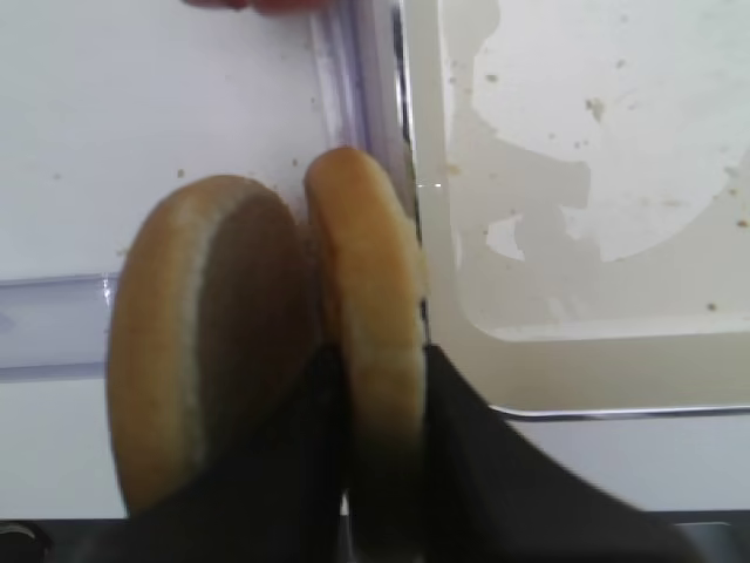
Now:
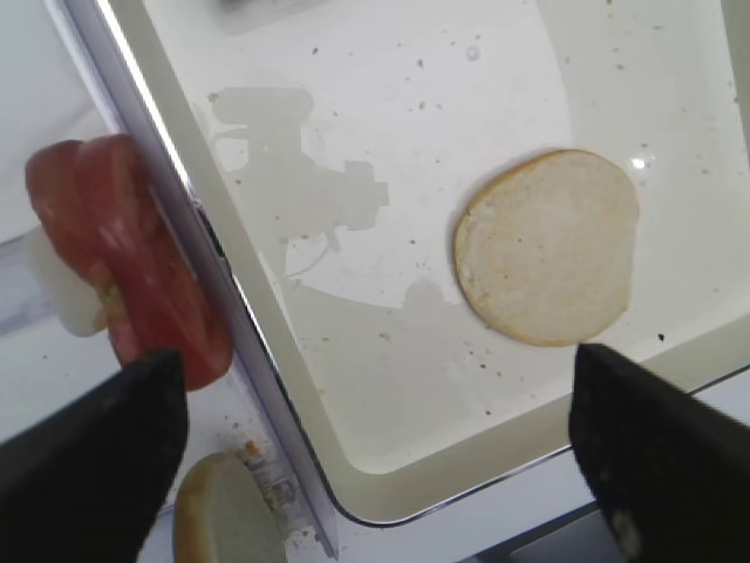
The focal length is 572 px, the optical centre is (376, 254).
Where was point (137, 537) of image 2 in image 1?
on the gripper
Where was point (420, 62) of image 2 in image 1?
out of view
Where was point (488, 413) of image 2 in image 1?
[710, 308]
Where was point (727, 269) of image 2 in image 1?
out of view
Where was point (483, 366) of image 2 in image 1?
[741, 224]
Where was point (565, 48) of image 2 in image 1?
out of view
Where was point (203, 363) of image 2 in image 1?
out of view
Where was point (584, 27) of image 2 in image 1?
out of view
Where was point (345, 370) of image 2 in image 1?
[506, 147]
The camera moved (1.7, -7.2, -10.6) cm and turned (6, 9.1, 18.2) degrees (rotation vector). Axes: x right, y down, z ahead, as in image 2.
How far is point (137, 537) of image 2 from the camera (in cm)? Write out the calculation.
Match in image 1: it moves with the camera, so can't triangulate
Depth: about 9.9 cm
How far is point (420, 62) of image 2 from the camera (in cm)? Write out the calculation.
Match in image 1: out of view, so can't triangulate
Depth: about 23.8 cm
